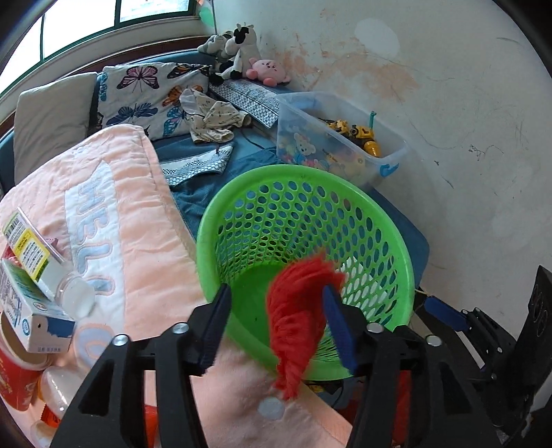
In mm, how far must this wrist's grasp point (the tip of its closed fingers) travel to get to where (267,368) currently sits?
79

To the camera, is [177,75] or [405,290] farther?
[177,75]

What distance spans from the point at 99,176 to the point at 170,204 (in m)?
0.152

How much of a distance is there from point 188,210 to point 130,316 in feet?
1.602

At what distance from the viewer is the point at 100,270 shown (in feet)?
0.552

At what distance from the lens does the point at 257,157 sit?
0.782m

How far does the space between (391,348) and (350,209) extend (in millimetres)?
282

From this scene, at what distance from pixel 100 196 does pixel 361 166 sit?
617mm

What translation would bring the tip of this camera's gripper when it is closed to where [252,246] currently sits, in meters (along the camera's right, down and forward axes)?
(-0.040, -0.014, 0.243)

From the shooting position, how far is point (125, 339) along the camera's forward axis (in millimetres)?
61

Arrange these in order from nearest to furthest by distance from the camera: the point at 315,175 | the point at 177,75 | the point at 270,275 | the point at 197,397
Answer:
the point at 197,397 → the point at 315,175 → the point at 270,275 → the point at 177,75

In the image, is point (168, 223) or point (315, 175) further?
point (315, 175)

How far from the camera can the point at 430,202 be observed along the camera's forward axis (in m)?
0.651

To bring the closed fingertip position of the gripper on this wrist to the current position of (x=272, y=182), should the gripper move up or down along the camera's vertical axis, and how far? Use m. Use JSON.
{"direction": "up", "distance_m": 0.106}

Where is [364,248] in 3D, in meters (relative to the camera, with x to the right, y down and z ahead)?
(0.144, 0.023, 0.324)

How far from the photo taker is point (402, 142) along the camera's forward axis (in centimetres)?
61.8

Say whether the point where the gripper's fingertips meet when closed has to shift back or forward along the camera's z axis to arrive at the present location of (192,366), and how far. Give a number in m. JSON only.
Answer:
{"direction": "back", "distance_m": 0.069}

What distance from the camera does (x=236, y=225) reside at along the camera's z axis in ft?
0.951

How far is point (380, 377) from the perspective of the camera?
4.9cm

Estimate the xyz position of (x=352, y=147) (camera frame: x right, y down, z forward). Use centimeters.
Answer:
(20.0, -22.8, 49.7)

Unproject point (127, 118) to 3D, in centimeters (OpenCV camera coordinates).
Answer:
(-68.0, -53.7, 69.0)

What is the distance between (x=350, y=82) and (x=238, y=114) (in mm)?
512

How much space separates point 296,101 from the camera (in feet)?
2.252

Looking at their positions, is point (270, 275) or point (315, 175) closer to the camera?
point (315, 175)

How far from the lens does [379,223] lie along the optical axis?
0.960ft

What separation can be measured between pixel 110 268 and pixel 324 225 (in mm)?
324

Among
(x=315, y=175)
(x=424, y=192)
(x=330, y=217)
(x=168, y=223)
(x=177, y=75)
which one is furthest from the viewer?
(x=177, y=75)
